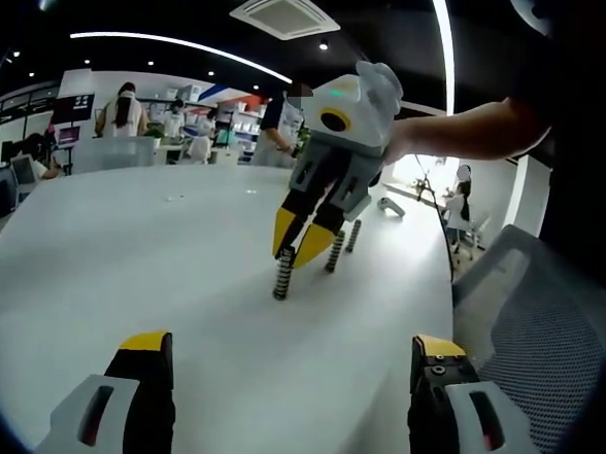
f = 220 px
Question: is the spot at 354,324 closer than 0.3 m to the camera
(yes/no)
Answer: Yes

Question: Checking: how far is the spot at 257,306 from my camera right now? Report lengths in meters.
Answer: 0.199 m

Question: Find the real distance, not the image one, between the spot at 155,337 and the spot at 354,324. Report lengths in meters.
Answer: 0.181 m

